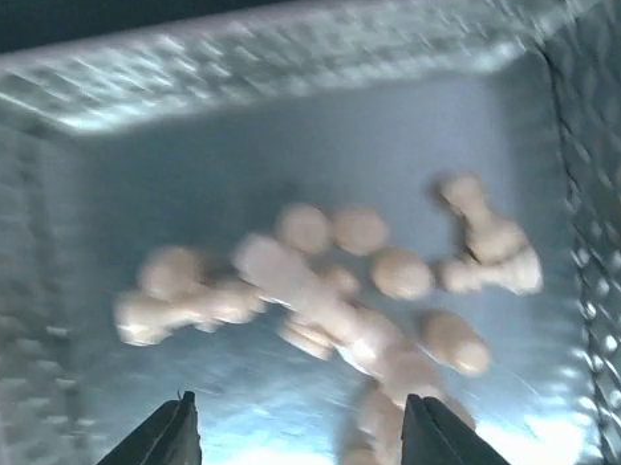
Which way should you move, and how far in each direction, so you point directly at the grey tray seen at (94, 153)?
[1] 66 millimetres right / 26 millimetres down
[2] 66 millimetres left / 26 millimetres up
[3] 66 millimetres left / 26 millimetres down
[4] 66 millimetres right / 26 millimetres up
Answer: 2
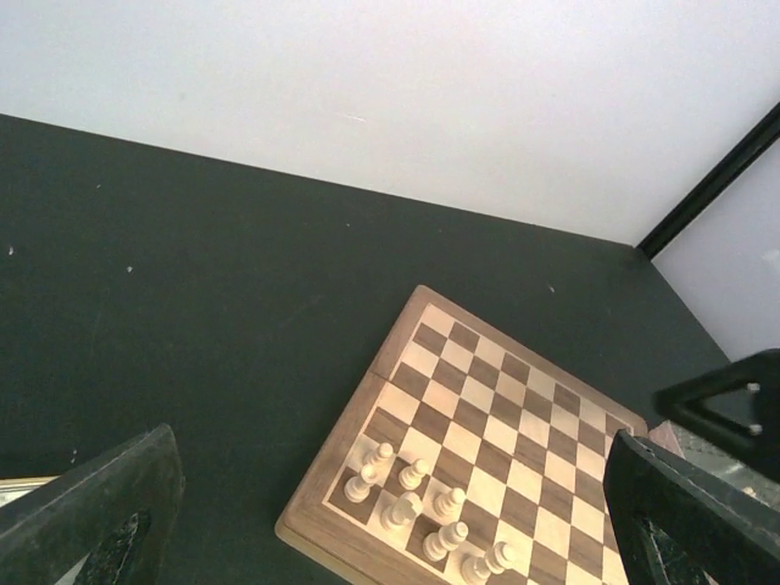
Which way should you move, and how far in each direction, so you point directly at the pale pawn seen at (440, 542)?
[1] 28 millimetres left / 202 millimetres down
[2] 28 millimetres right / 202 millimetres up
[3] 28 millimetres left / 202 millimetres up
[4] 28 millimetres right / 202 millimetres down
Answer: 4
